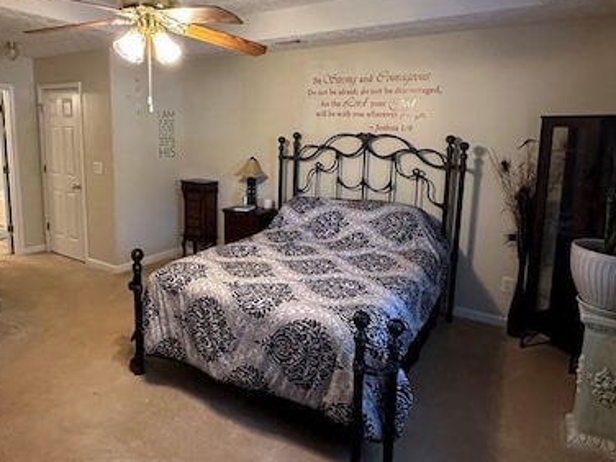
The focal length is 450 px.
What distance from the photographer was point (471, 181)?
3.60 m

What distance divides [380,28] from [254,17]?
40.2 inches

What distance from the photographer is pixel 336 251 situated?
127 inches

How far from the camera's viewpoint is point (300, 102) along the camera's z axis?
409 centimetres

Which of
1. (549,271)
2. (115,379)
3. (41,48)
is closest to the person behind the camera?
(115,379)

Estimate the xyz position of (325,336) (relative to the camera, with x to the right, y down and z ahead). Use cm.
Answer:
(7, 47, 215)

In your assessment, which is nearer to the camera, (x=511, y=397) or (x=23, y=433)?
(x=23, y=433)

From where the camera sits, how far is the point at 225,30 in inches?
144

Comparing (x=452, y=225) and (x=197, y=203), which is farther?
(x=197, y=203)

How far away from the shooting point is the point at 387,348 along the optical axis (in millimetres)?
2145

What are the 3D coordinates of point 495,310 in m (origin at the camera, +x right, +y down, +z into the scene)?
(1.41, 0.58, 3.71)

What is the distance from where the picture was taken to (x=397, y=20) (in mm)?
3008

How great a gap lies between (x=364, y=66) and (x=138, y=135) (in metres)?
2.35

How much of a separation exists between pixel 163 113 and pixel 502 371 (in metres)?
3.84

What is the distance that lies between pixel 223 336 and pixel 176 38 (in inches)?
98.1

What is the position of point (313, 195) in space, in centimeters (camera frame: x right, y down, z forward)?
(3, -34, 414)

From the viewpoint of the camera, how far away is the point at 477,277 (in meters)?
3.72

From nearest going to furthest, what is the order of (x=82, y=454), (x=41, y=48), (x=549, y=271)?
(x=82, y=454), (x=549, y=271), (x=41, y=48)

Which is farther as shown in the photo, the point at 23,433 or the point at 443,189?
the point at 443,189

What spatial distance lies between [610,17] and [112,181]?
417cm

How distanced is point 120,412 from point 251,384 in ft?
2.37

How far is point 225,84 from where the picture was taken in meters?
4.46

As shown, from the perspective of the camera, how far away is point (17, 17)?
270 cm
